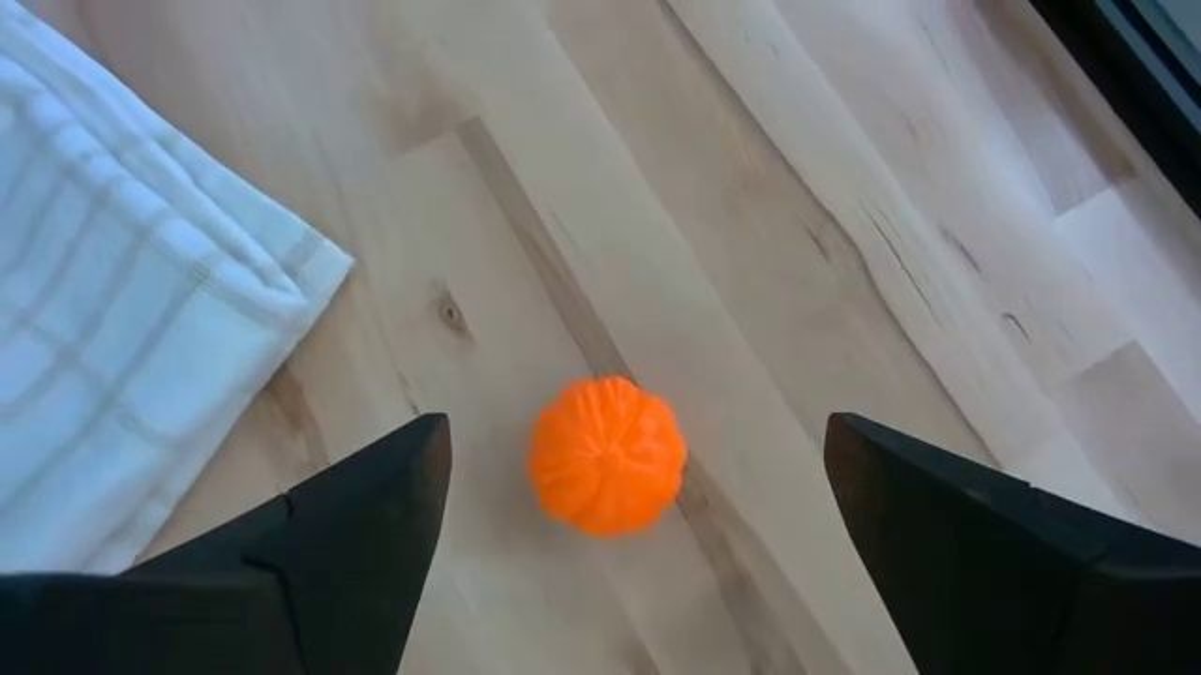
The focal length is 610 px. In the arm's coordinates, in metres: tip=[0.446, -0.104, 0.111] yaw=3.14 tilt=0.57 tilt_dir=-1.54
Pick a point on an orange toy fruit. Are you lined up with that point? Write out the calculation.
Orange toy fruit: at (605, 456)
Where the gripper would land: (639, 449)
Error right in the image ≈ -0.010 m
Error up in the image ≈ -0.002 m
Image right, in the arm's axes = (cos(yaw), sin(yaw)) = (cos(3.14), sin(3.14)) = (-1.000, 0.002)
Image up, in the arm's axes = (-sin(yaw), cos(yaw)) = (-0.002, -1.000)
Move = error right × image right + error up × image up = -0.010 × (-1.000, 0.002) + (-0.002) × (-0.002, -1.000) = (0.010, 0.002) m
Goal = tip + move = (0.446, -0.104) + (0.010, 0.002) = (0.456, -0.102) m
Distance to move = √(0.010² + 0.002²) = 0.010 m
Lined up (within 0.02 m)? 0.010 < 0.02, so yes
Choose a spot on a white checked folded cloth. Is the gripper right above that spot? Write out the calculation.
White checked folded cloth: at (130, 321)
Where the gripper would land: (639, 449)
Error right in the image ≈ -0.160 m
Error up in the image ≈ 0.040 m
Image right, in the arm's axes = (cos(yaw), sin(yaw)) = (cos(3.14), sin(3.14)) = (-1.000, 0.002)
Image up, in the arm's axes = (-sin(yaw), cos(yaw)) = (-0.002, -1.000)
Move = error right × image right + error up × image up = -0.160 × (-1.000, 0.002) + 0.040 × (-0.002, -1.000) = (0.160, -0.040) m
Goal = tip + move = (0.446, -0.104) + (0.160, -0.040) = (0.606, -0.144) m
Distance to move = √(0.160² + (-0.040)²) = 0.165 m
Lined up (within 0.02 m)? 0.165 ≥ 0.02, so no
